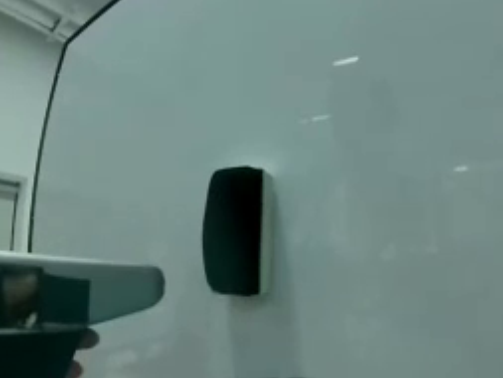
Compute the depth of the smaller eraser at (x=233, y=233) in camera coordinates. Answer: around 24.8 centimeters
